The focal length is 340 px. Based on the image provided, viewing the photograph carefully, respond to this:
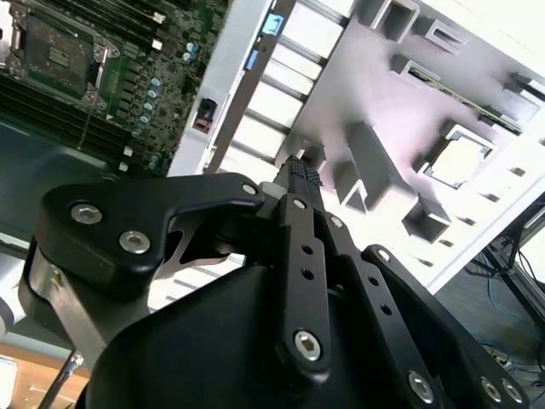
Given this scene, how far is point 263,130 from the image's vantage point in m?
0.372

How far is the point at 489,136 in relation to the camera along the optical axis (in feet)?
1.174

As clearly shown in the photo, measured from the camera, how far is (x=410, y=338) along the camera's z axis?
77mm

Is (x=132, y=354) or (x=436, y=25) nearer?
(x=132, y=354)

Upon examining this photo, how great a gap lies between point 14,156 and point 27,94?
66mm

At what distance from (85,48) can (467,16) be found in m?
0.352

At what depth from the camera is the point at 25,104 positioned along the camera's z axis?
1.121 feet

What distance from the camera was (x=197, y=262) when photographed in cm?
10.6

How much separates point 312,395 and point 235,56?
0.160 m

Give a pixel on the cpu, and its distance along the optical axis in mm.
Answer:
(460,157), 356 mm

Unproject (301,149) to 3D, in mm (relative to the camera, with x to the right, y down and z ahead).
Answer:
(31, -53, 335)

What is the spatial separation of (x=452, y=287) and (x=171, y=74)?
169.4cm

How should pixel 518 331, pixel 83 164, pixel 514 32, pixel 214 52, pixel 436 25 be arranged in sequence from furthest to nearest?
pixel 518 331 > pixel 83 164 > pixel 514 32 > pixel 436 25 > pixel 214 52

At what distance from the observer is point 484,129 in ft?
1.161

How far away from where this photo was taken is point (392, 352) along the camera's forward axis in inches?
2.74

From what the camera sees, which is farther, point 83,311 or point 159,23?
point 159,23

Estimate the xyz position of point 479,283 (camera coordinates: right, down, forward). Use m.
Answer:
(0.991, 0.382, 1.589)

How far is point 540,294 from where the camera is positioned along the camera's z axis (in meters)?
1.179
